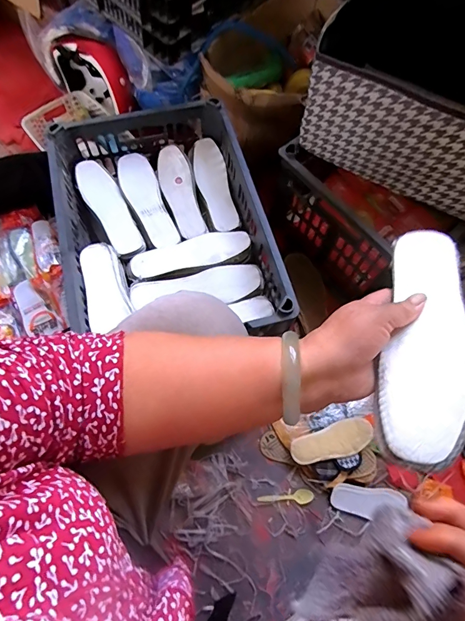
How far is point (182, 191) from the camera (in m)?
0.77
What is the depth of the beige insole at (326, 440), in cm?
73.8
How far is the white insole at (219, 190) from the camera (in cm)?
78.7
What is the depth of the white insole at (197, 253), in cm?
71.8
